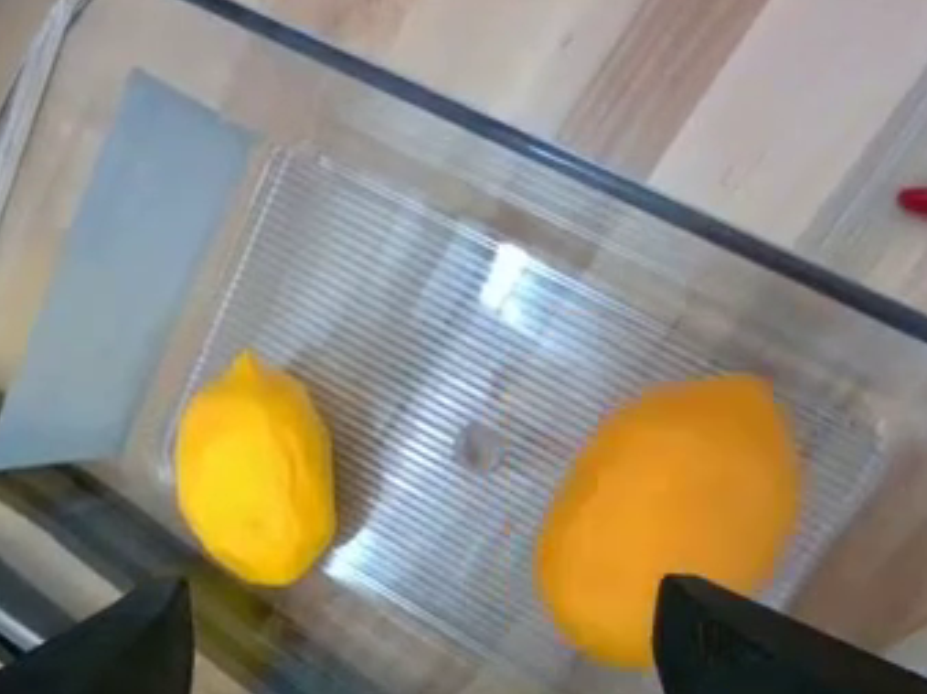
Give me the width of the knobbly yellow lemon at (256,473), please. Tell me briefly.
4.6 centimetres or so.
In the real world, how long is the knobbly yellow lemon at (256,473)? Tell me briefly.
7.0 centimetres.
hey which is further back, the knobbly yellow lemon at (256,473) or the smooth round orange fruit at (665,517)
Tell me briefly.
The knobbly yellow lemon, it's more distant.
